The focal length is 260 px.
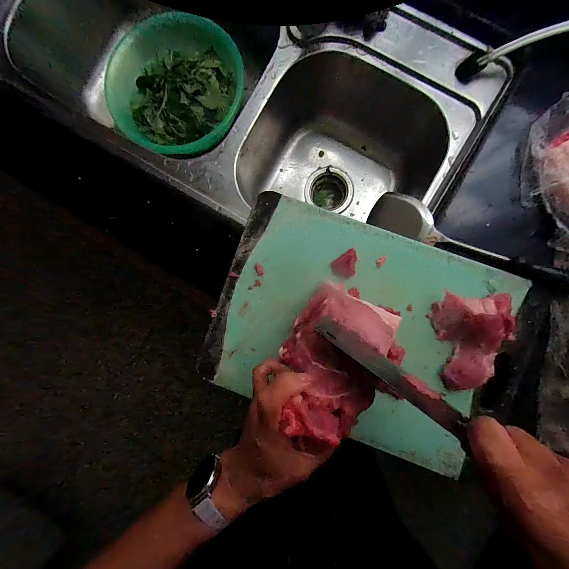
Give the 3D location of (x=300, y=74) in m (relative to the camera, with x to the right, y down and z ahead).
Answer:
(0.034, -0.428, 0.521)

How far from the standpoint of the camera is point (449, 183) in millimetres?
397

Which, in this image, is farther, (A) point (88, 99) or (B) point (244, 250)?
(A) point (88, 99)

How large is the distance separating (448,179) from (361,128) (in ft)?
0.837

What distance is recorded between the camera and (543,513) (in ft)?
0.483

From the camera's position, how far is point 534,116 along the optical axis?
368 mm

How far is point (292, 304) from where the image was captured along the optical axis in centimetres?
39.3

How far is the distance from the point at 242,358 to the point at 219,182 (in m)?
0.290

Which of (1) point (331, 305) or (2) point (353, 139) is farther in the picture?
(2) point (353, 139)

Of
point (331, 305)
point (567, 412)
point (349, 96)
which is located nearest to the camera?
point (331, 305)

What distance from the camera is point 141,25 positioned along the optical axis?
551 millimetres

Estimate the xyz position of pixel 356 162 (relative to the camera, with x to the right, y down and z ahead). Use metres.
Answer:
(0.166, -0.280, 0.588)

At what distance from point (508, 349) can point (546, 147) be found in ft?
0.935

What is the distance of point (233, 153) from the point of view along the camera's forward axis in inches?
16.90

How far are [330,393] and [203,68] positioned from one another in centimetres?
71.1

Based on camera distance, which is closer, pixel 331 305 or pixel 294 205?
pixel 331 305

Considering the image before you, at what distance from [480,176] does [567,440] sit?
394 millimetres

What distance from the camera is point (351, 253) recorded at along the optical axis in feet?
1.182

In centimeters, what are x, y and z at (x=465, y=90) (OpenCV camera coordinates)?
(28.4, -30.5, 40.2)

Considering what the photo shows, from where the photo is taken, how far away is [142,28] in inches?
21.74

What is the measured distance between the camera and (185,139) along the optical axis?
0.566m

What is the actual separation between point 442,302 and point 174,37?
0.763 metres

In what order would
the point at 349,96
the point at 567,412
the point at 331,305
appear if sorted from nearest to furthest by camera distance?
1. the point at 331,305
2. the point at 567,412
3. the point at 349,96
